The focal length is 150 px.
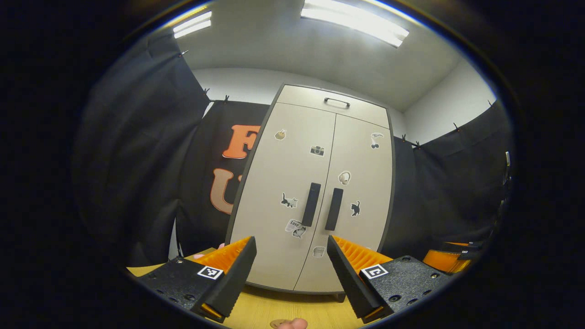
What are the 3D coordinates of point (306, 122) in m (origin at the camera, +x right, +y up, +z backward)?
(0.054, 0.184, -0.512)

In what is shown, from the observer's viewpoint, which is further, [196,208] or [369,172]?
[196,208]

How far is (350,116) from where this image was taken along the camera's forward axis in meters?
0.533

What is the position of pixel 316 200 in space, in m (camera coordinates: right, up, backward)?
(0.072, -0.111, -0.411)

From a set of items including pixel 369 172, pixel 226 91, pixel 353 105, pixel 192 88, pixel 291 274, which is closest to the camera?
pixel 291 274

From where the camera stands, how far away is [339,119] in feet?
1.713

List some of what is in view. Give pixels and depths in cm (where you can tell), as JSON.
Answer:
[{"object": "square black-and-white coded marker", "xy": [210, 273]}, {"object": "cabinet", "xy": [284, 173], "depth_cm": 44.9}]

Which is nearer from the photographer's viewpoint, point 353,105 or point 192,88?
point 353,105

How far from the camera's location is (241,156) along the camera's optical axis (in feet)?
3.102

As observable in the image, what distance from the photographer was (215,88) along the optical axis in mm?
1601

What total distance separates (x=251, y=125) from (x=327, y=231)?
94.2 centimetres

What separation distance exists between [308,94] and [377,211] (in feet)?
1.958

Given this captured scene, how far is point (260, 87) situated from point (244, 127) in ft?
3.498

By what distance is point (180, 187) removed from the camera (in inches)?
29.25

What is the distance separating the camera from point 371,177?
0.448m

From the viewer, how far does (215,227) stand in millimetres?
816

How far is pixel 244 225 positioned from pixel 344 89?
2.210 metres

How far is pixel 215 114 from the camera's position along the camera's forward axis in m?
1.018
